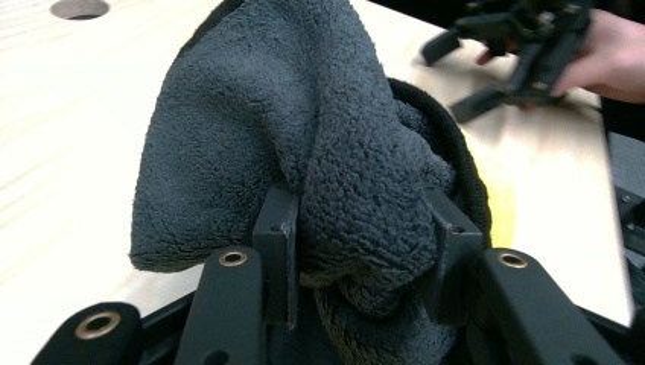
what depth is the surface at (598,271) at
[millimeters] 222
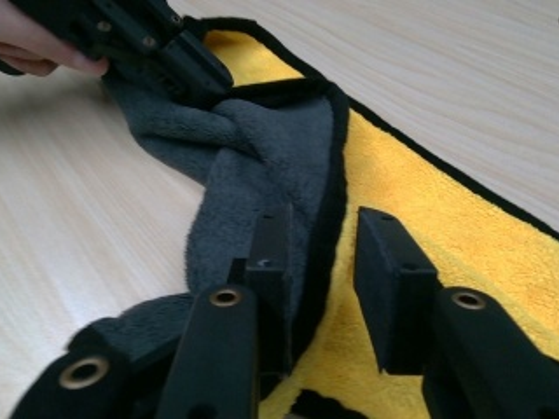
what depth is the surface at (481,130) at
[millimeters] 234
